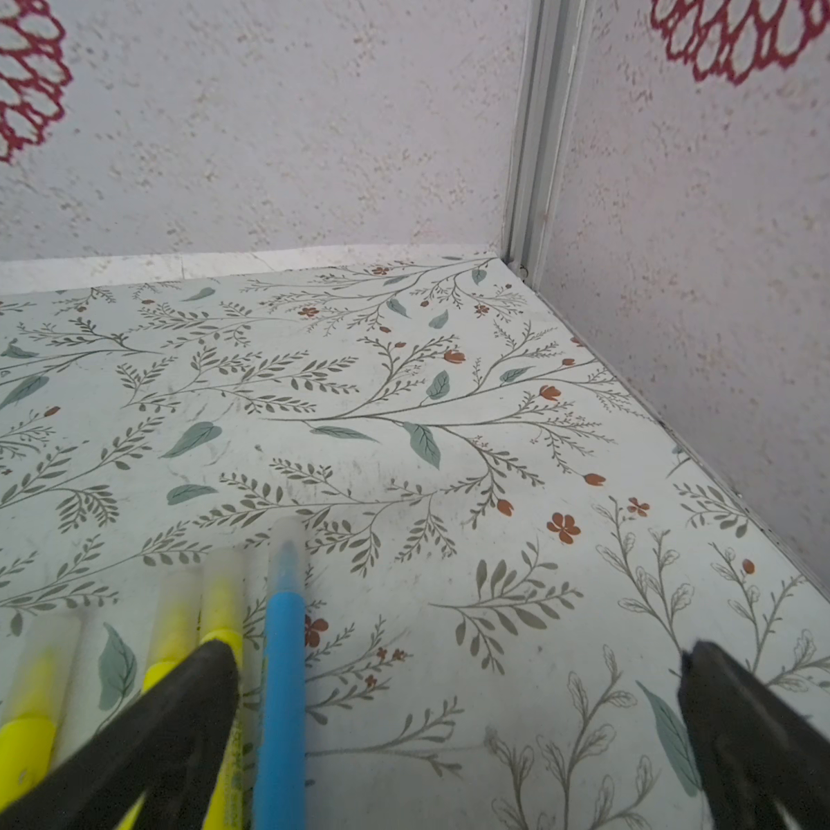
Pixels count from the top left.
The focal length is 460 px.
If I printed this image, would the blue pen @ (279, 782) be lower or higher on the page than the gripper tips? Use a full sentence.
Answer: In the image, the blue pen @ (279, 782) appears lower than the gripper tips.
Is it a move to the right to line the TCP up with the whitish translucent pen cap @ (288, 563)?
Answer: no
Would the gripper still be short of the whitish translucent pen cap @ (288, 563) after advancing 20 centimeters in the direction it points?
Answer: no
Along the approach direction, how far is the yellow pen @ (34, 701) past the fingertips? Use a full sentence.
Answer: The axial distance from the jaws to the yellow pen @ (34, 701) is 3.6 centimeters.
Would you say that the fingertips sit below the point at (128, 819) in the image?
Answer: No.
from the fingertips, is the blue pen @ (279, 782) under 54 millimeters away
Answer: no
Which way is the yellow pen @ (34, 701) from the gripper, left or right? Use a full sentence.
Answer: Horizontally, the yellow pen @ (34, 701) is offset from the gripper to the left.
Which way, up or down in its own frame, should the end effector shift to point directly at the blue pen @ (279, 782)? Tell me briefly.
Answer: The gripper should go down.
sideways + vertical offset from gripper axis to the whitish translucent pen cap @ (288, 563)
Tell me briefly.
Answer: Go 7.9 centimeters to the left and 6.4 centimeters down.
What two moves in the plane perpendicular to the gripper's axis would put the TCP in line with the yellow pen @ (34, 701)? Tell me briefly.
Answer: Go 14.7 centimeters to the left and 6.7 centimeters down.
